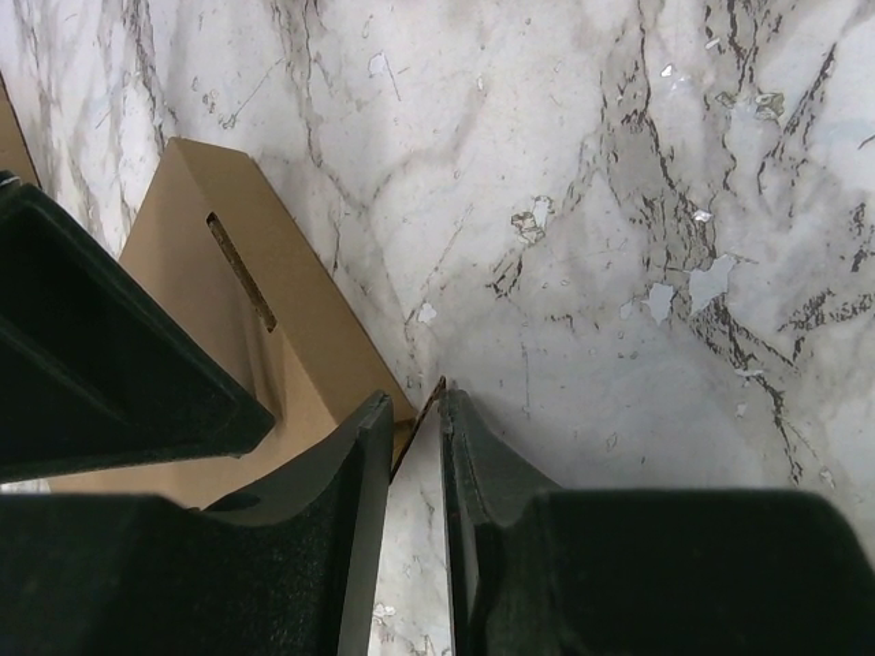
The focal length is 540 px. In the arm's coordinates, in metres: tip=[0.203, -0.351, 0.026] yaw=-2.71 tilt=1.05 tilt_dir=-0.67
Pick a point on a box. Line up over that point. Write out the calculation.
Box: pixel (216, 249)
Going straight down, the gripper lands at: (445, 397)
Gap right in the picture ≈ -0.062 m
Gap up in the picture ≈ 0.046 m
Picture right, in the arm's axes = (cos(yaw), sin(yaw)) = (cos(-2.71), sin(-2.71)) = (-0.908, -0.418)
Picture up, in the arm's axes = (-sin(yaw), cos(yaw)) = (0.418, -0.908)
Move = gap right × picture right + gap up × picture up = -0.062 × (-0.908, -0.418) + 0.046 × (0.418, -0.908) = (0.076, -0.016) m
New position = tip + move = (0.203, -0.351) + (0.076, -0.016) = (0.279, -0.367) m
Length of the move = √(0.076² + (-0.016)²) = 0.078 m
Already lined up (within 0.02 m)? 0.078 ≥ 0.02, so no
